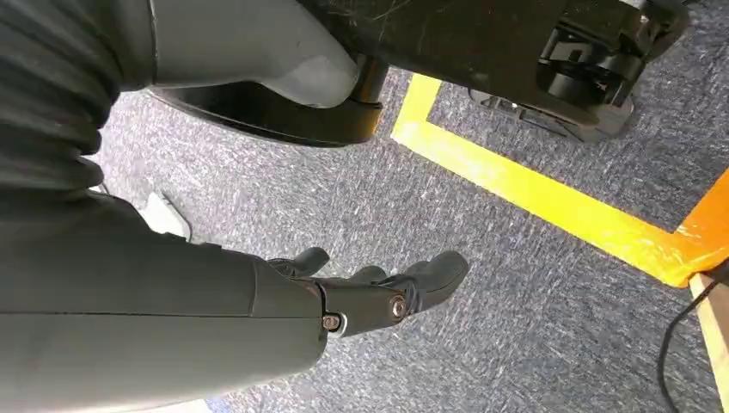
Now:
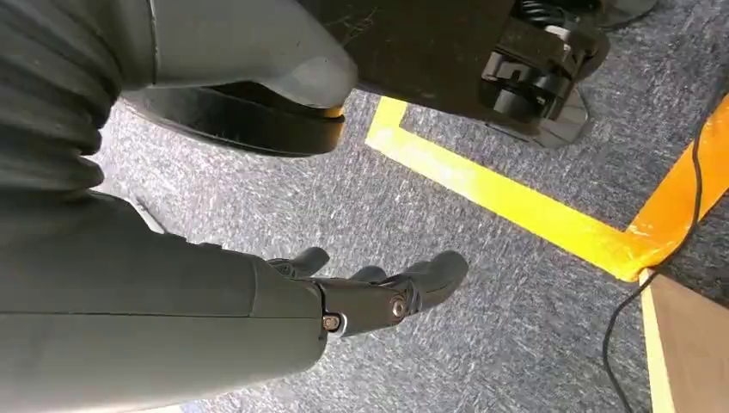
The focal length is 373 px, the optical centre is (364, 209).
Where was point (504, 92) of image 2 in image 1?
[559, 75]
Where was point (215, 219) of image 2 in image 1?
[238, 214]
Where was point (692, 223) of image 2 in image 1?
out of view
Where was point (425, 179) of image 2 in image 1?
[454, 175]
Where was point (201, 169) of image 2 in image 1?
[225, 165]
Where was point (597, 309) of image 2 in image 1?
[640, 315]
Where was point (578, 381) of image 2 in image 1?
[618, 392]
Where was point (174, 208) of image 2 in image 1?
[198, 203]
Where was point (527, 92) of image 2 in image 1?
[585, 76]
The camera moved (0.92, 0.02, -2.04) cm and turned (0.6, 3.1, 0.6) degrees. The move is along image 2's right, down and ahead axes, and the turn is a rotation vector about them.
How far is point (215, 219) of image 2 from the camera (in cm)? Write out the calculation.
Same point in image 1: (238, 214)
Lens distortion: small
Corrected for the turn = (238, 214) rotated by (-0.6, -3.1, -0.6) degrees = (215, 220)
Disparity in y = 220 - 219 = 1 px, too small to triangulate
Depth by eye ≈ 117.0 cm
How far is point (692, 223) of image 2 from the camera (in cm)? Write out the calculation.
Same point in image 1: out of view, so can't triangulate
Depth by eye ≈ 50.7 cm
